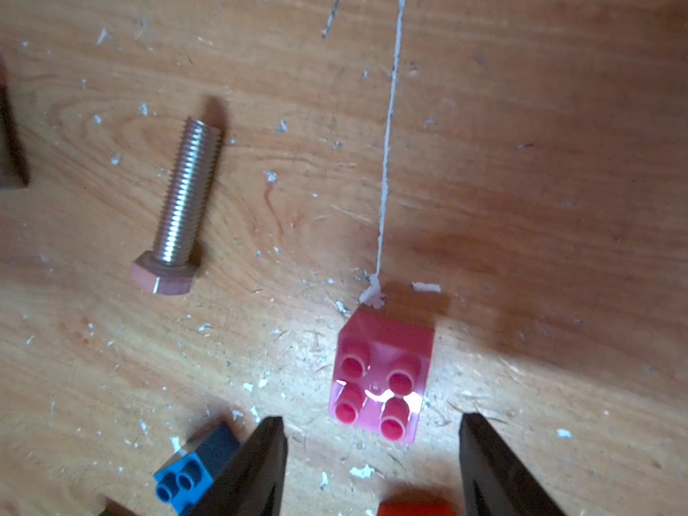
Prompt: What depth would a depth sensor at the camera report for the spot at (30,98)?
Response: About 0.167 metres.

Prompt: distance camera the small pink brick at (380,379)
Response: About 0.101 metres.

Prompt: how far apart the spot at (379,32) and the small pink brick at (380,379)
Response: About 0.107 metres.

Prompt: Okay, the spot at (51,5) versus the spot at (620,17): which one's closer to the camera?
Response: The spot at (620,17).

Prompt: How far does the camera sit from the spot at (379,32)?
Response: About 0.105 metres.

